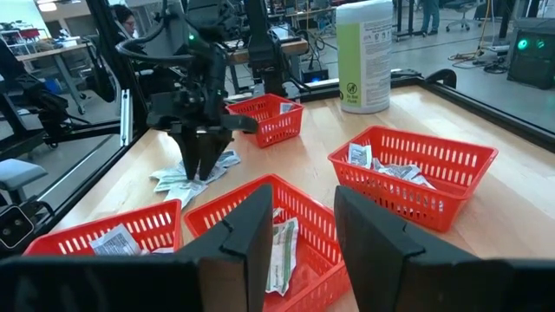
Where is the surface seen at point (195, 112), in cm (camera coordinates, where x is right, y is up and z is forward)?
(-11.2, 6.0, 39.1)

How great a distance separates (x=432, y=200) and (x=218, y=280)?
0.934 feet

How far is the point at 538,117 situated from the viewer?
5.754 ft

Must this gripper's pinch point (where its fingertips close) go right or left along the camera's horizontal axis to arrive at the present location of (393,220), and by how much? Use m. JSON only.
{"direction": "right", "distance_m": 0.021}

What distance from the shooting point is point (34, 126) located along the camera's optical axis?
0.706 meters

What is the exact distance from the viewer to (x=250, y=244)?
0.063m

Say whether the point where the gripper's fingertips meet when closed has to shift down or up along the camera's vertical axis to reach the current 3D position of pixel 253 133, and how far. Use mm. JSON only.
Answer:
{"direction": "up", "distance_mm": 52}

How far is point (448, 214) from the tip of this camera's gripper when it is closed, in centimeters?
22.3

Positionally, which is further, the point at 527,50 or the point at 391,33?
the point at 527,50

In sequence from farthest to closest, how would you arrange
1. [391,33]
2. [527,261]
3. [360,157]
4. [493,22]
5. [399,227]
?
[493,22], [391,33], [360,157], [399,227], [527,261]

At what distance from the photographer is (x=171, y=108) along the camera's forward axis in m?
0.386

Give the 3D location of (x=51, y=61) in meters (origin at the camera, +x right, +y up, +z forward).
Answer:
(-2.524, 1.057, 3.139)

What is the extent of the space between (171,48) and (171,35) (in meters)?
0.015

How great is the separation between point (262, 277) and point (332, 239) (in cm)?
19.4

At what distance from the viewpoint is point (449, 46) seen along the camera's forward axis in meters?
3.430

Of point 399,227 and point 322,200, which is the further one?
point 322,200

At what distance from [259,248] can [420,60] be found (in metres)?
3.601

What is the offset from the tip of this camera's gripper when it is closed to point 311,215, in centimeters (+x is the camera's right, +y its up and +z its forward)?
(2.4, -4.1, 17.1)

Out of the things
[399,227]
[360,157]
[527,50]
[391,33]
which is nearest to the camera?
[399,227]

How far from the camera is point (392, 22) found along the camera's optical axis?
1.719 feet

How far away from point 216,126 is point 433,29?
15.156ft

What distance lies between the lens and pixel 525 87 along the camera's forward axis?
2181mm

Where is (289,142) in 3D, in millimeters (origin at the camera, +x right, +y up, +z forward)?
(23, 24, 525)

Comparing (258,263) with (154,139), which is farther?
(154,139)

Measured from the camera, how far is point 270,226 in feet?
0.303

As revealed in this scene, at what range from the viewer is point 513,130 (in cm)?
42.0

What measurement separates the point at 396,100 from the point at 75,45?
3871 millimetres
